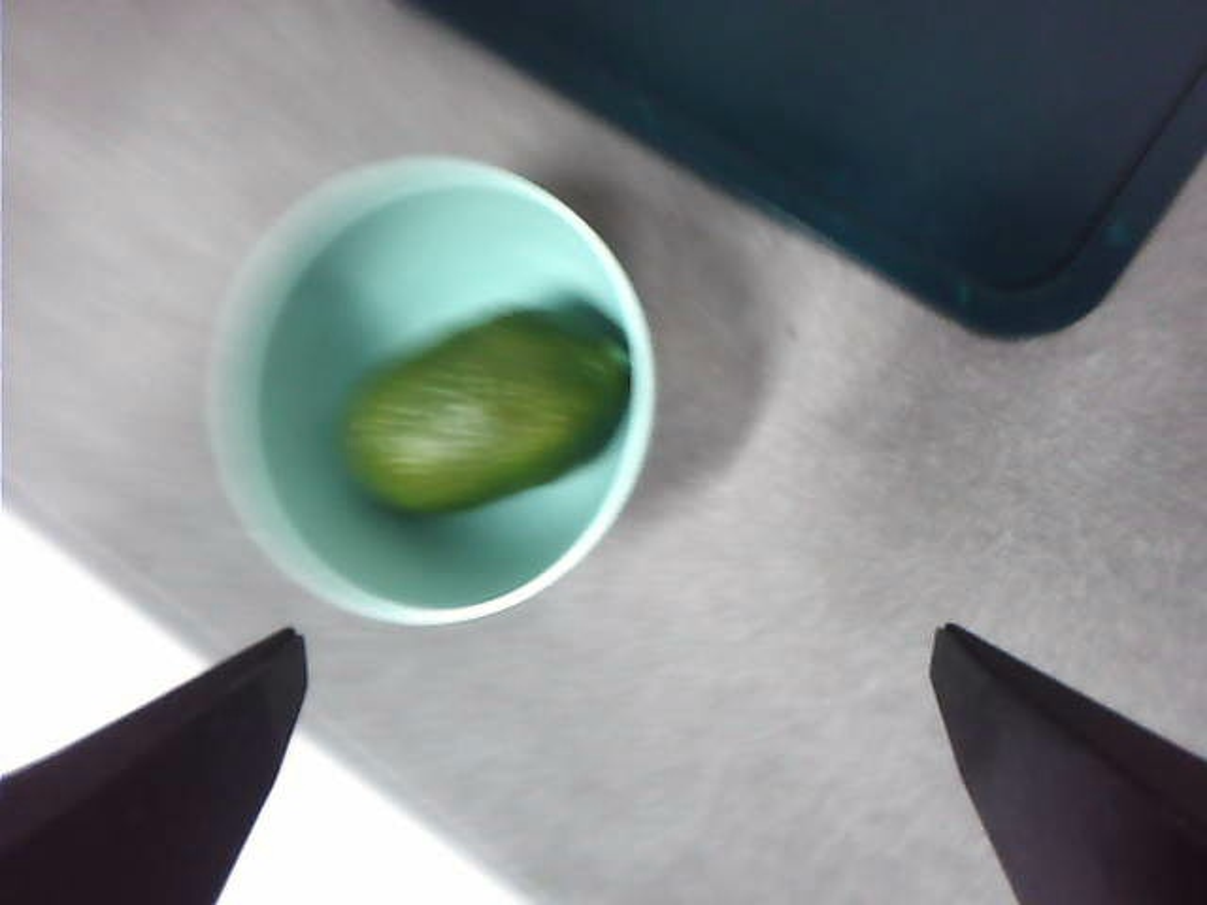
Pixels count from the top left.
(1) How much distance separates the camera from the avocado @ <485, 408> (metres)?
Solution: 0.229 m
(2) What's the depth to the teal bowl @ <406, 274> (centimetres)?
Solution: 25.8 cm
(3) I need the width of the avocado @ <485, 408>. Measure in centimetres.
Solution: 4.7 cm
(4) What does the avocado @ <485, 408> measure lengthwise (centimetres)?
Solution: 8.3 cm
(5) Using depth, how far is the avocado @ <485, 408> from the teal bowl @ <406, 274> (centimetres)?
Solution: 5.9 cm
